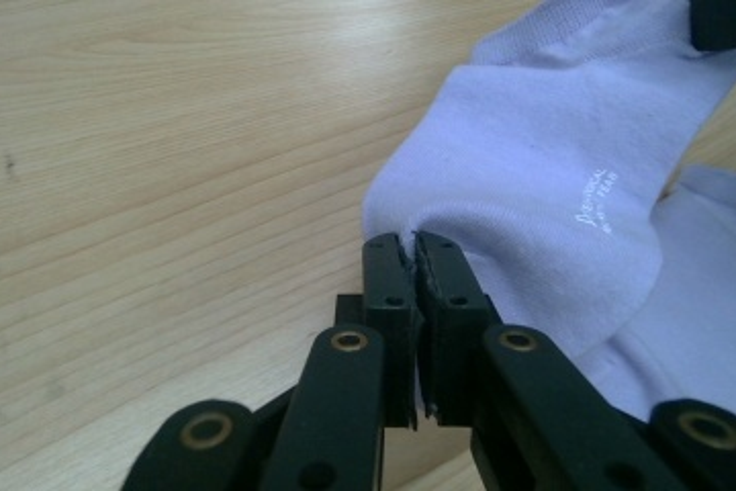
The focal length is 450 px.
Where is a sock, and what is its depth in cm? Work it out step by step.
Position in the image: (528, 168)
Opposite edges: (452, 74), (656, 196)
Size in pixels = √((656 − 452)² + (196 − 74)²) = 238 px
Actual size ≈ 8.1 cm
Depth = focal length × actual size ÷ size in pixels = 450 × 8.1 ÷ 238 = 15.3 cm
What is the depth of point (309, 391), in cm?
6.0
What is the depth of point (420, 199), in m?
0.12
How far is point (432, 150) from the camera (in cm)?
14.9
